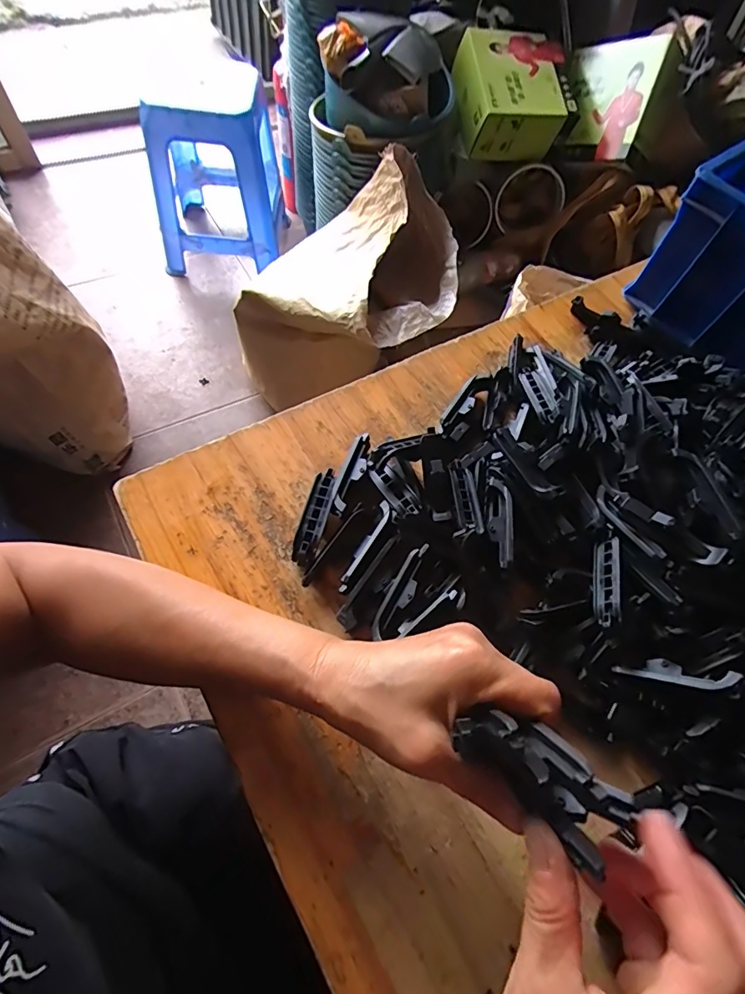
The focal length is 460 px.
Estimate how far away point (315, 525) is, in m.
0.33
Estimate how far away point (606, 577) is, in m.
0.31
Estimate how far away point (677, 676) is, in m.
0.29
